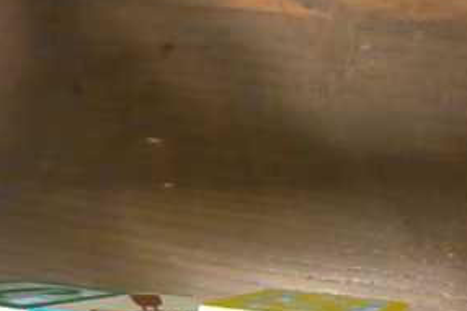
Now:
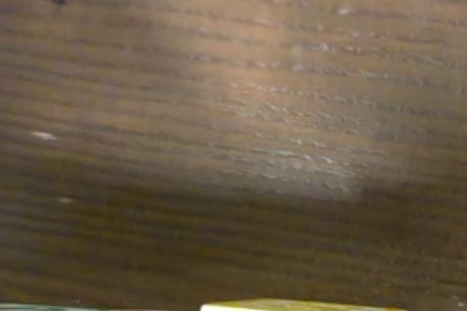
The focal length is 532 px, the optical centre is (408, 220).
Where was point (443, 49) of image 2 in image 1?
[436, 72]
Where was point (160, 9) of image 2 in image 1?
[235, 50]
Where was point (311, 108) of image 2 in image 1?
[341, 117]
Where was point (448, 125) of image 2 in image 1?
[440, 126]
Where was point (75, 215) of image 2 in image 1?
[174, 196]
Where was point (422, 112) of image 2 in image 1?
[421, 117]
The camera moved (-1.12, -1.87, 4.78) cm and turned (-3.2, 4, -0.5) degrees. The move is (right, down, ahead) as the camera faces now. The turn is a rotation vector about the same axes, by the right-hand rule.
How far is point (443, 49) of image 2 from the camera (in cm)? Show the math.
Match in image 1: (436, 72)
Lens distortion: small
With the camera's turn undone = (436, 72) rotated by (3.2, -4, 0.5) degrees = (400, 40)
Disparity in x = 400 − 443 = -43 px
Pixels from centre = 400 − 408 = -8 px
Depth = (focal length × move right − pixels from centre × move ahead) ÷ disparity = (532 × (-1.12) − (-8) × 4.78) ÷ (-43) = (-595.84 − (-38.24)) ÷ (-43) = -557.6 ÷ (-43) = 13.0 cm
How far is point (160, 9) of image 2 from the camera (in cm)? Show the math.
Match in image 1: (235, 50)
Lens distortion: small
With the camera's turn undone = (235, 50) rotated by (3.2, -4, 0.5) degrees = (191, 10)
Disparity in x = 191 − 160 = 31 px
Pixels from centre = 191 − 408 = -217 px
Depth = (focal length × move right − pixels from centre × move ahead) ÷ disparity = (532 × (-1.12) − (-217) × 4.78) ÷ 31 = (-595.84 − (-1037.26)) ÷ 31 = 441.42 ÷ 31 = 14.2 cm
